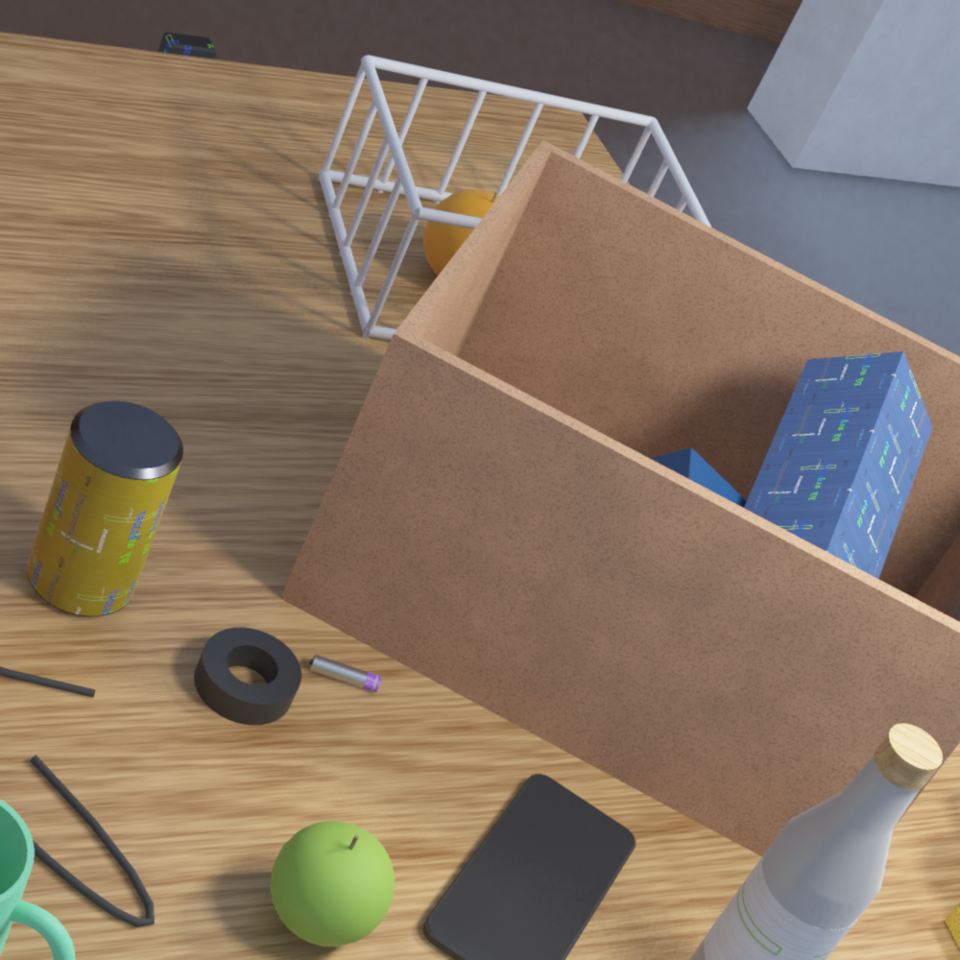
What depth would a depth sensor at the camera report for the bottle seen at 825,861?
1.03 meters.
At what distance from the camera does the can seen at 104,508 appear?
1.13 meters.
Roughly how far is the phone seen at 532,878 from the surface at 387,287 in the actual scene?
0.51 meters.
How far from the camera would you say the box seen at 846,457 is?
1.23 meters.
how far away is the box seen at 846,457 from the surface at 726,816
0.24 meters.
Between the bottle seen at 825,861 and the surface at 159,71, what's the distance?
0.97 meters.
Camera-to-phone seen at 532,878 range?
1.15 meters.
